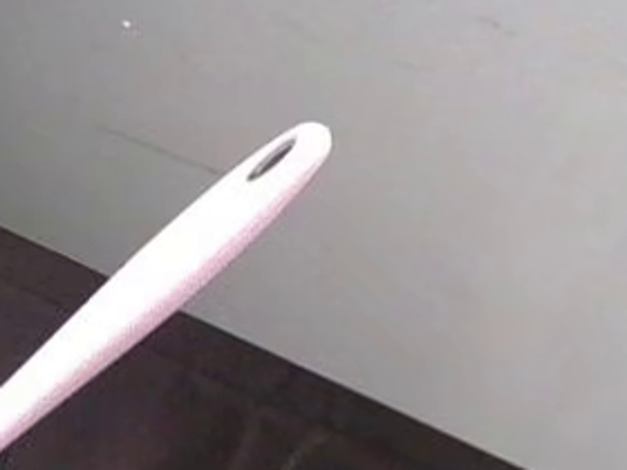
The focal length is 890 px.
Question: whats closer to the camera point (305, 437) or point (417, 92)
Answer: It's point (305, 437).

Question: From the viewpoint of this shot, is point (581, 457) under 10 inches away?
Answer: Nope

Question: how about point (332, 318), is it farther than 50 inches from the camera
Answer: Nope

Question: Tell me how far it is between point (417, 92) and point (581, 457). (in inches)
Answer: It comes to 13 inches.

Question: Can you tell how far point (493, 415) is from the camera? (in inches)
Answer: The camera is 29 inches from point (493, 415).

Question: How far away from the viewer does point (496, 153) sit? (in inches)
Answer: Point (496, 153) sits about 26 inches away.

